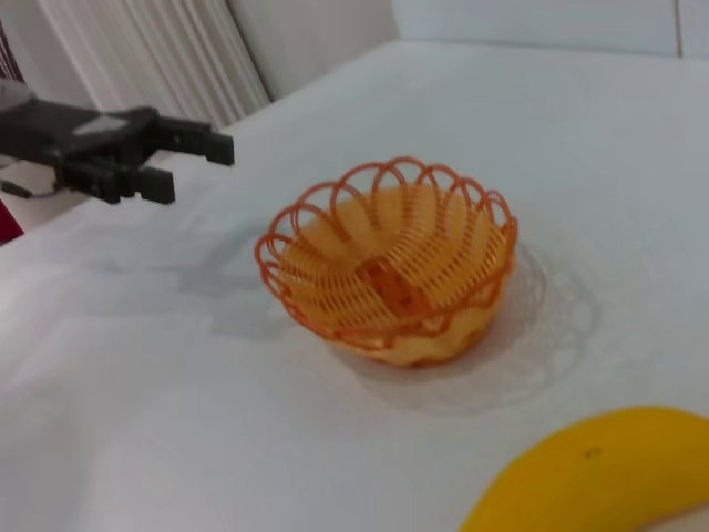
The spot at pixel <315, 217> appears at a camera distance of 43.3 centimeters.
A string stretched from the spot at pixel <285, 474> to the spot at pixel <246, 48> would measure 191.7 centimeters.
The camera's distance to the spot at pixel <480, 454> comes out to 26.7 centimeters.
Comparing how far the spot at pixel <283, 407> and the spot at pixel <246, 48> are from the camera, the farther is the spot at pixel <246, 48>.
